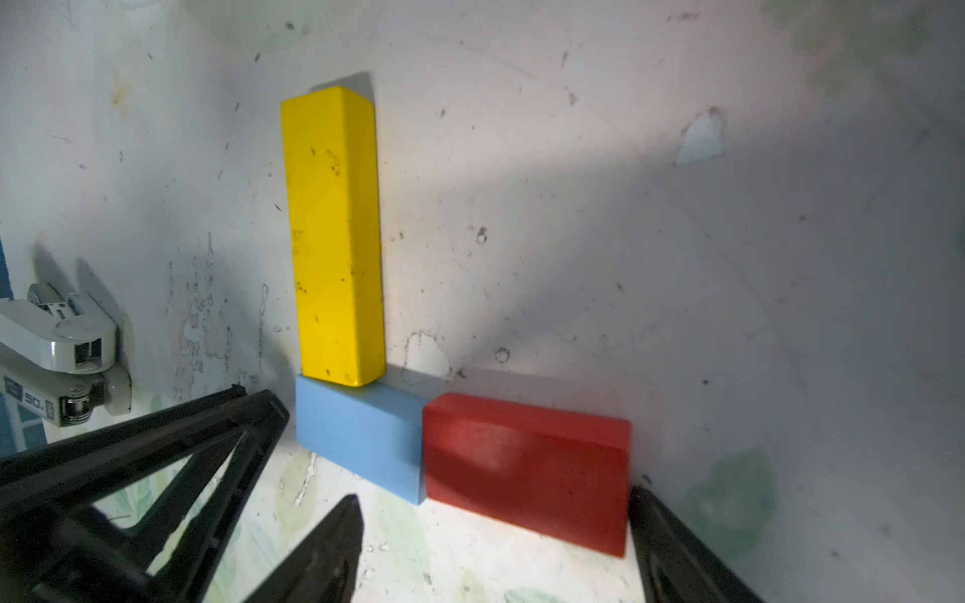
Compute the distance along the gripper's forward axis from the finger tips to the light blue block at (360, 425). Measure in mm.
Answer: 25 millimetres
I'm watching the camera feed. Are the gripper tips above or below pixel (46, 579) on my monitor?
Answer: above
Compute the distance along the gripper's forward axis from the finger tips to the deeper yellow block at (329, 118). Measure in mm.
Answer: 55 millimetres
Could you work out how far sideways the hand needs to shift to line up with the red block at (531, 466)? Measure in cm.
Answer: right: 1.2 centimetres
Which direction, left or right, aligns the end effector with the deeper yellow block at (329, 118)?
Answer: left
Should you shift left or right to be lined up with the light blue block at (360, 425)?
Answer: left
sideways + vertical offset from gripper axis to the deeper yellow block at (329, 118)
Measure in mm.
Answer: left: 49 millimetres, then up: 90 millimetres
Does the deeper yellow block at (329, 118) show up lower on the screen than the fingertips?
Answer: no
